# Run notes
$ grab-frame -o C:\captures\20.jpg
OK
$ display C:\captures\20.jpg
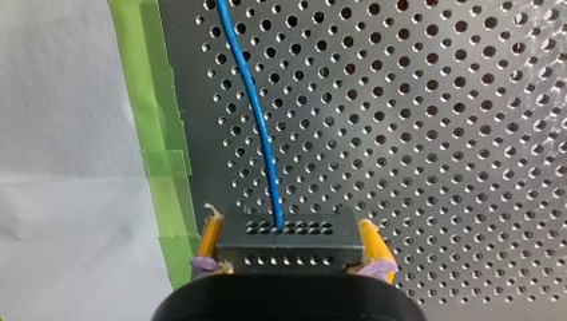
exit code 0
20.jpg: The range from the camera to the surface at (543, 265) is 359 millimetres.
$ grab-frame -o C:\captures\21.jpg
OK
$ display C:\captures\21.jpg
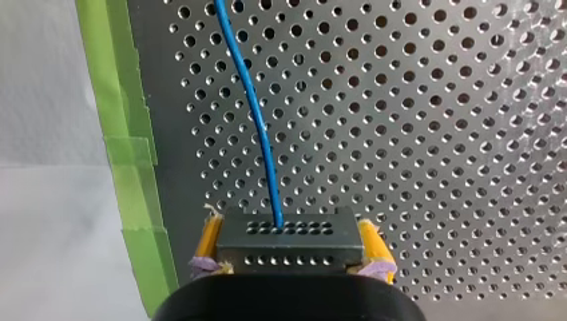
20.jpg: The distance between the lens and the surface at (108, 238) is 415 millimetres.
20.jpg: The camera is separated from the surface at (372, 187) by 349 millimetres.
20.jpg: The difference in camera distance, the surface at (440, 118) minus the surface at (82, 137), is -55 millimetres.
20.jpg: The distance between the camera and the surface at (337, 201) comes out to 361 millimetres.
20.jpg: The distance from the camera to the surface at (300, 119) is 332 millimetres.
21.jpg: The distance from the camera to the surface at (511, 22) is 277 millimetres.
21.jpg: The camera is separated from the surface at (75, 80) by 326 millimetres.
